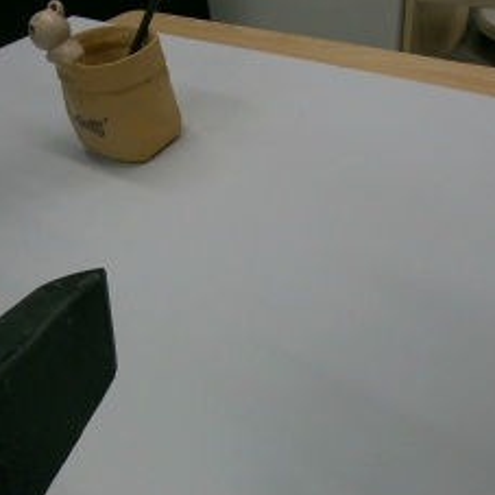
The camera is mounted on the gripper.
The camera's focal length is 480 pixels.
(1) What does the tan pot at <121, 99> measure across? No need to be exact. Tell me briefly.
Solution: The tan pot at <121, 99> is roughly 7 cm across.
